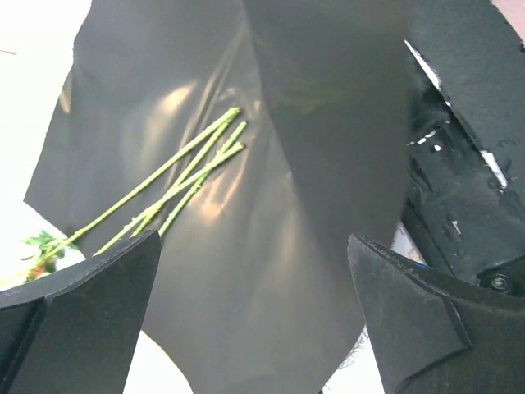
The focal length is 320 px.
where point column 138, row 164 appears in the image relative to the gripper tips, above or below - above
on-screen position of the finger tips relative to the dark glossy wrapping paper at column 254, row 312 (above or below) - above
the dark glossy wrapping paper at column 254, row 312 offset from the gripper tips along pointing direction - 4 centimeters
